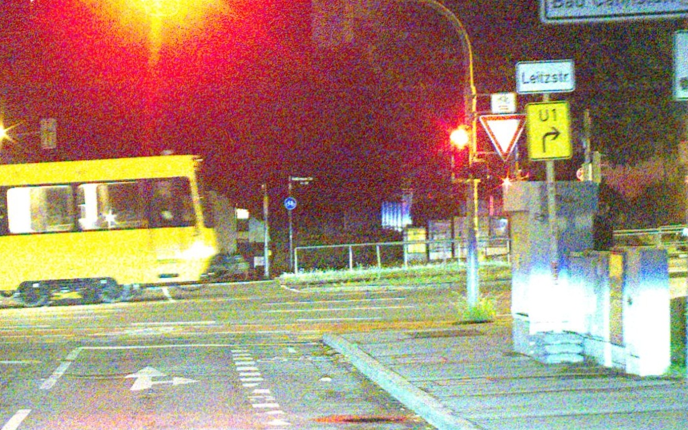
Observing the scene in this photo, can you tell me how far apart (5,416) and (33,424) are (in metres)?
0.95

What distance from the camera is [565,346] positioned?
78.3ft

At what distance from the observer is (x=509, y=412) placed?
18.1 metres

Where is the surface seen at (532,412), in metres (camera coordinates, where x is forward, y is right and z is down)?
(18.02, 1.46, 1.53)

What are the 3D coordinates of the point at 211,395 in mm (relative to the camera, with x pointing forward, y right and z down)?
(22331, -1281, 1733)

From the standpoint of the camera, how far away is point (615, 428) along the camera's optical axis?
1635 centimetres

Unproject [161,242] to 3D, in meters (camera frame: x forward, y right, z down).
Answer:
(54.84, -4.35, 0.66)

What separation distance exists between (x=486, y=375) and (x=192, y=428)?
496 centimetres

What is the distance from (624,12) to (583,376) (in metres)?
3.59

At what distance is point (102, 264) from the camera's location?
54.9 meters

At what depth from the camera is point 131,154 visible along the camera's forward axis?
180ft

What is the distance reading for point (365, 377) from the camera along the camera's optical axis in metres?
24.9

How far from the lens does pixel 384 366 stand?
25552 millimetres

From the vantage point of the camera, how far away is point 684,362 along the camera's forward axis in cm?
2130

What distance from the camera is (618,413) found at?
17712 mm

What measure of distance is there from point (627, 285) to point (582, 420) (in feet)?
18.7

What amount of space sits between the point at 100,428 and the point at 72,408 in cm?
226

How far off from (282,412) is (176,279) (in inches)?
1383
